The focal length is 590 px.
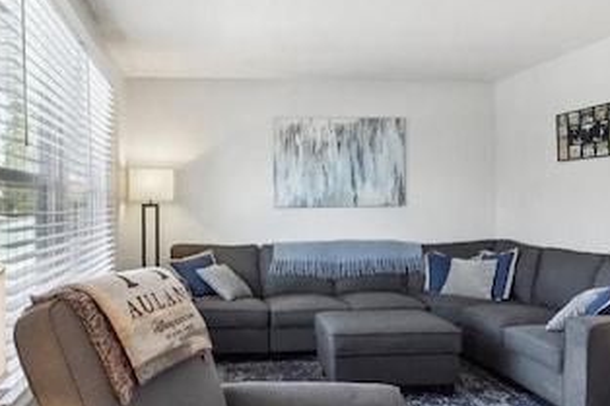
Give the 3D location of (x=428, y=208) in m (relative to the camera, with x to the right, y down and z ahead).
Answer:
(1.14, 0.05, 5.61)

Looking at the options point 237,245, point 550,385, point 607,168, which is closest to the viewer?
point 550,385

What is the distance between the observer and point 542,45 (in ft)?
14.4

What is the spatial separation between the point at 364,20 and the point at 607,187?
209 centimetres

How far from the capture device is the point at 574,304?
3530 millimetres

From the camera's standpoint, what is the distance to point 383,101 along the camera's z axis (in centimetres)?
555

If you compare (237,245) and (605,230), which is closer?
(605,230)

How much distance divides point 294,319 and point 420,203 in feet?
6.11

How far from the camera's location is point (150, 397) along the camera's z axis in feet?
5.24

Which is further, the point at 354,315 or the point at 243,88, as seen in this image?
the point at 243,88

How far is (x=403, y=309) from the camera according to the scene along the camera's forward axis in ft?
13.9

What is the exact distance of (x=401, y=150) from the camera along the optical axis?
5.55 m

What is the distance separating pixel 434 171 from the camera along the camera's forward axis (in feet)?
18.5

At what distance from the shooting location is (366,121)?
18.0 ft

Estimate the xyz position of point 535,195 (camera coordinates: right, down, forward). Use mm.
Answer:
(1940, -67, 5126)

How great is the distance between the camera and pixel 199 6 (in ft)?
10.9

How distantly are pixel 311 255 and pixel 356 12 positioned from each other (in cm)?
223

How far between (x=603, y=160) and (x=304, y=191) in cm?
239

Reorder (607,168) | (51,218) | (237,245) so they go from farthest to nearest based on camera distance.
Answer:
(237,245), (607,168), (51,218)

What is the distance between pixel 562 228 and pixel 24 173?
4068 millimetres

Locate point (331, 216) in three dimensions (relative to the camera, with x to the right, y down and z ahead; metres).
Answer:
(0.23, 0.12, 5.44)

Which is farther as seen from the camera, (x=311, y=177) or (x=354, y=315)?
(x=311, y=177)

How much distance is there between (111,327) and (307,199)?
12.9ft
